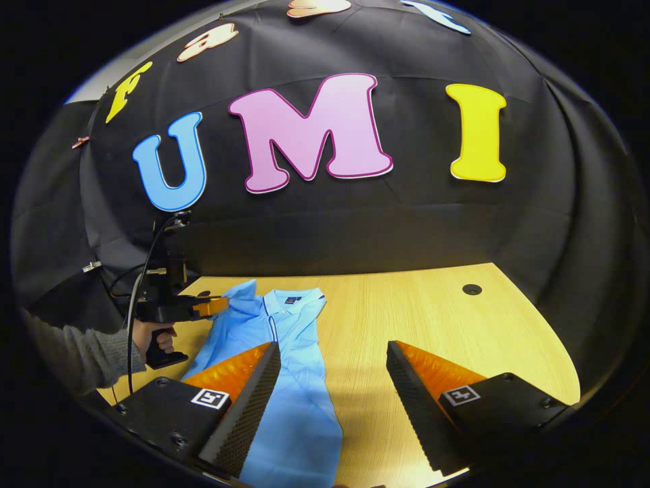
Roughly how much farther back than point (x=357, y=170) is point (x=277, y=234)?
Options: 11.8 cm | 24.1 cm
11.8 cm
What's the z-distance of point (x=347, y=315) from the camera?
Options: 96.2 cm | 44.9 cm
44.9 cm
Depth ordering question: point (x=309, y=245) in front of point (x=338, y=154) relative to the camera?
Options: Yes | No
No
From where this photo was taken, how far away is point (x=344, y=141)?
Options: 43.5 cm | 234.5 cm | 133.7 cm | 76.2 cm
43.5 cm
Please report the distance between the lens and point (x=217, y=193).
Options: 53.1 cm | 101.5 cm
53.1 cm
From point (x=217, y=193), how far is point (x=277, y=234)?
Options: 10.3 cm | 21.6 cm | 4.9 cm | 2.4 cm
21.6 cm
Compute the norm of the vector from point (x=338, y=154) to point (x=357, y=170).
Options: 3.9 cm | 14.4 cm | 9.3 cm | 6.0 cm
6.0 cm
